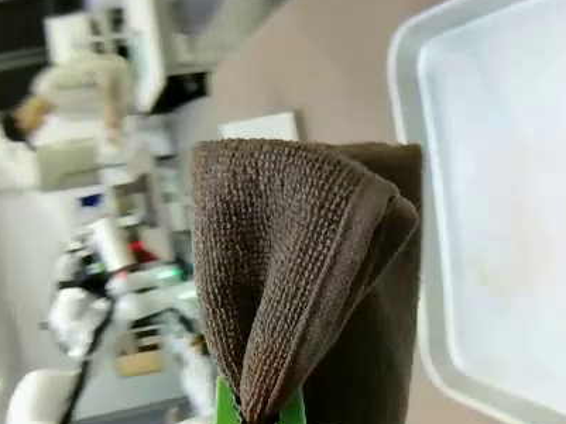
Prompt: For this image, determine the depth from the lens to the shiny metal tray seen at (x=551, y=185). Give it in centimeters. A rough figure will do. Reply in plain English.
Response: The range from the camera to the shiny metal tray seen at (x=551, y=185) is 36 centimeters.

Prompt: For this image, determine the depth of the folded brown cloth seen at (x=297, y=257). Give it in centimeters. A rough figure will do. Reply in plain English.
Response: The range from the camera to the folded brown cloth seen at (x=297, y=257) is 12 centimeters.

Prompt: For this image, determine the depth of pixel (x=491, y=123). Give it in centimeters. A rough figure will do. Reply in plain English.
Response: The range from the camera to pixel (x=491, y=123) is 41 centimeters.

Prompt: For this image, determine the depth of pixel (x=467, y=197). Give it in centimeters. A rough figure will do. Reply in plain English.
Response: The range from the camera to pixel (x=467, y=197) is 45 centimeters.

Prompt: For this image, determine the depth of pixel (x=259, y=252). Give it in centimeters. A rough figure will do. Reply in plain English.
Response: The range from the camera to pixel (x=259, y=252) is 13 centimeters.

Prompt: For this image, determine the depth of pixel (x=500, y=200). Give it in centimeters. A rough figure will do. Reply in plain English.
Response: The range from the camera to pixel (x=500, y=200) is 42 centimeters.

